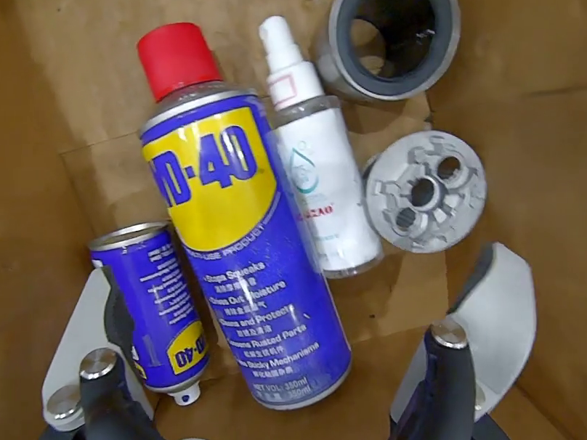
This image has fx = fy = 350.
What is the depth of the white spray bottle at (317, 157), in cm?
17.8
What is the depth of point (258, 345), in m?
0.17
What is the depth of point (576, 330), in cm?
12.8
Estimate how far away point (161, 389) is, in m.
0.20
